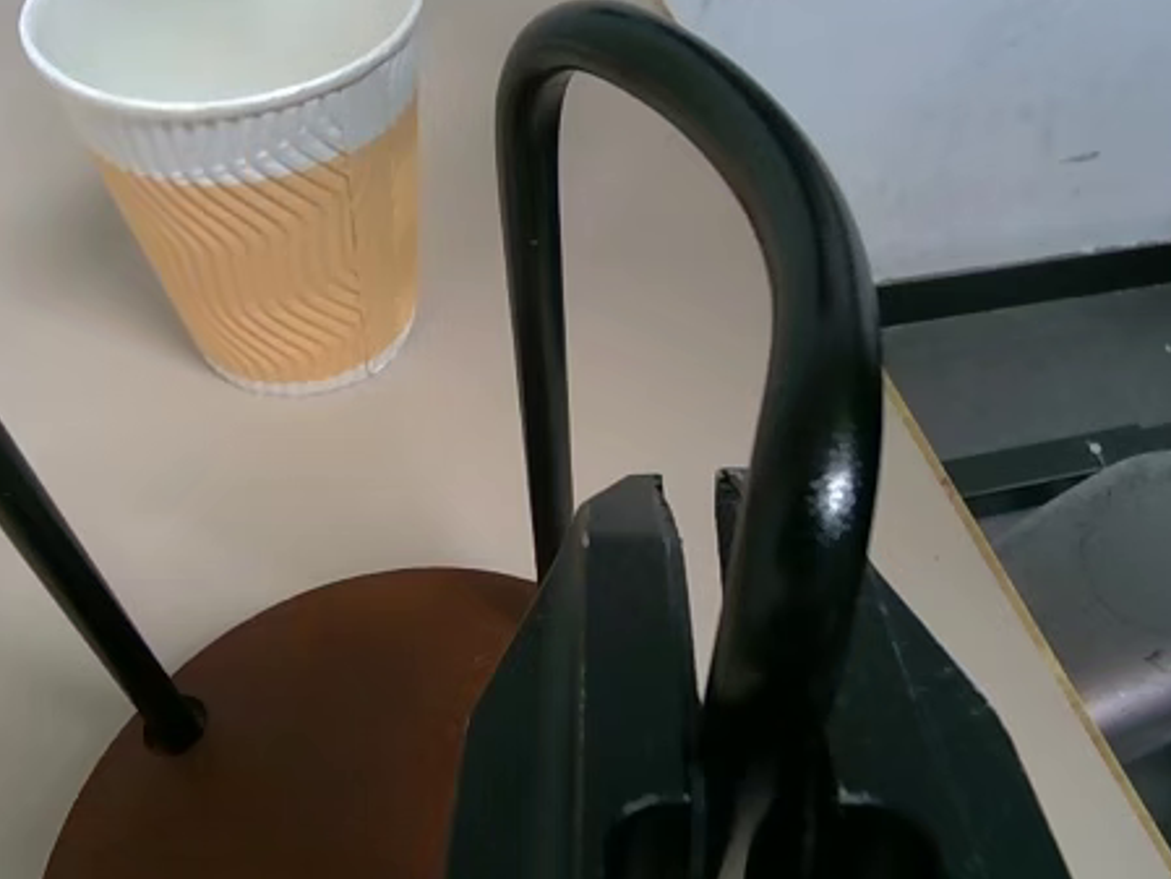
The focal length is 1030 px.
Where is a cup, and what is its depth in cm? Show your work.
Position in the image: (228, 45)
Edges: (89, 149), (415, 149)
Apparent span = 415 - 89 = 326 px
Actual span ≈ 6.3 cm
Depth = focal length · actual span / apparent span = 1030 · 6.3 / 326 = 19.9 cm
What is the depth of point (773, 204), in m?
0.066
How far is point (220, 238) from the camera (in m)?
0.205
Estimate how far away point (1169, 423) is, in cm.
102.4
